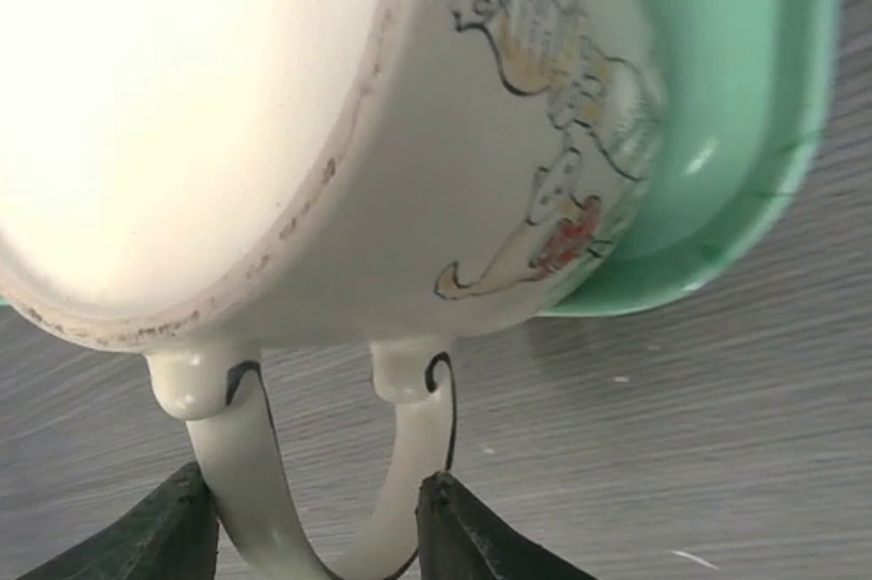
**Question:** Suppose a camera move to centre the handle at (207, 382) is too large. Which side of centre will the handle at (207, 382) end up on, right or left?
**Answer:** right

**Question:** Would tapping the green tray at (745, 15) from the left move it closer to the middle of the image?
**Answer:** no

